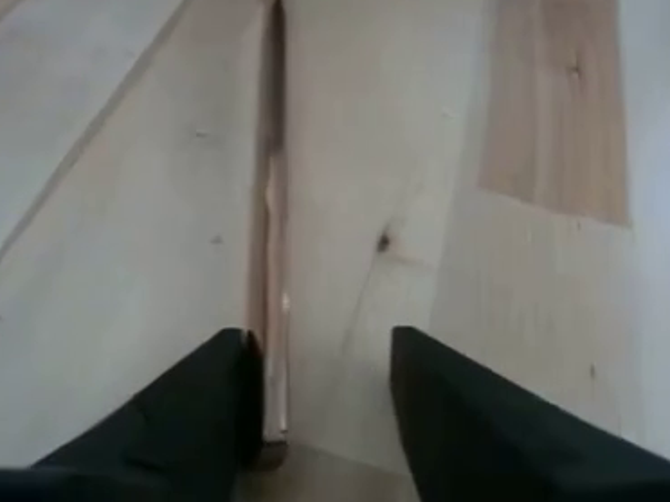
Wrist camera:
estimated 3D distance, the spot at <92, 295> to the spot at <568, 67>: 5.5 in
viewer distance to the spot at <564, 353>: 4.7 in
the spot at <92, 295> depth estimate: 4.2 in
